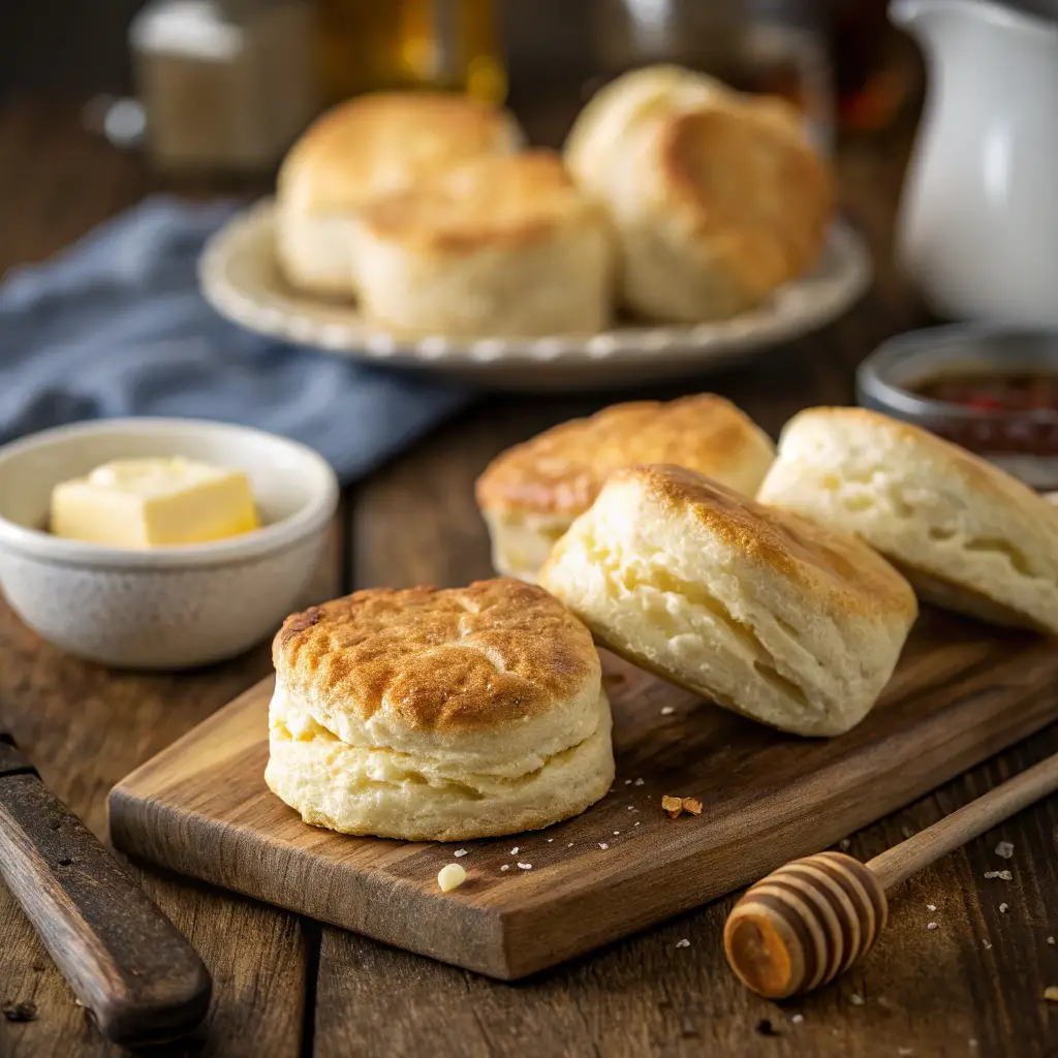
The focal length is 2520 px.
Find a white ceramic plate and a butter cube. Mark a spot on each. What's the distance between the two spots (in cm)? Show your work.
White ceramic plate: at (517, 358), depth: about 72.5 cm
Butter cube: at (155, 503), depth: about 58.3 cm
Difference in the image plane: about 9.4 cm
Depth difference = 72.5 - 58.3 = 14.2 cm
Distance = sqrt(difference in the image plane^2 + depth difference^2) = sqrt(9.4^2 + 14.2^2) = 17.0 cm
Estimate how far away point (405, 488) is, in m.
0.716
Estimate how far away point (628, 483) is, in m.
0.538
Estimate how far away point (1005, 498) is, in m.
0.557
